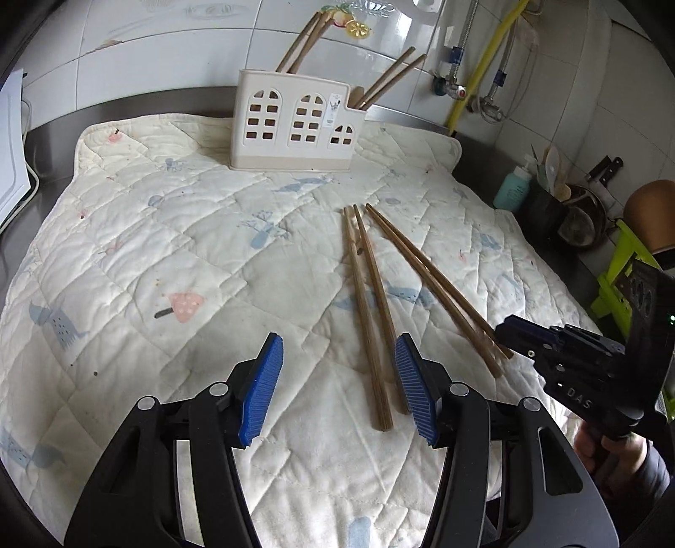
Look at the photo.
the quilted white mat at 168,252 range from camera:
18.5 cm.
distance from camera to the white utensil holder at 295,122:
30.2 cm.
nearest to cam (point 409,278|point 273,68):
Point 409,278.
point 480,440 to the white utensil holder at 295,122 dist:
36.5 cm.
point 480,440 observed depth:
5.1 cm.
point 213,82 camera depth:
30.0 cm.
